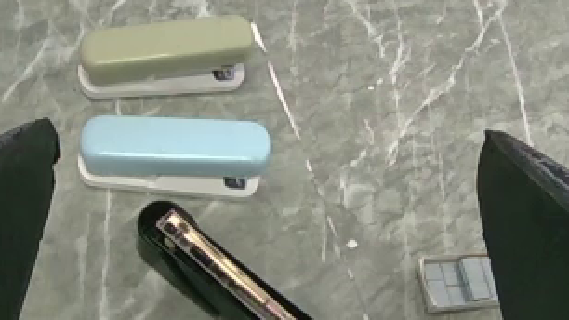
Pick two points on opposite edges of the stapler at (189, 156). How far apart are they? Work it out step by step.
Real span ≈ 10.1 cm
Opposite edges: (80, 152), (266, 160)
Apparent span = √((266 - 80)² + (160 - 152)²) = 186 px
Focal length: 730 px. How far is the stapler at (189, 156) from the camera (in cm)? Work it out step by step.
Distance = focal length × real span / apparent span = 730 × 10.1 / 186 = 39.6 cm
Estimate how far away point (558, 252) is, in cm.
10.4
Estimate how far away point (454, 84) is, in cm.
54.9
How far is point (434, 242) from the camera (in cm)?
46.3
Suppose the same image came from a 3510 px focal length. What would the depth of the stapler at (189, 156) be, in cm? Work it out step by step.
Distance = focal length × real span / apparent span = 3510 × 10.1 / 186 = 190.6 cm
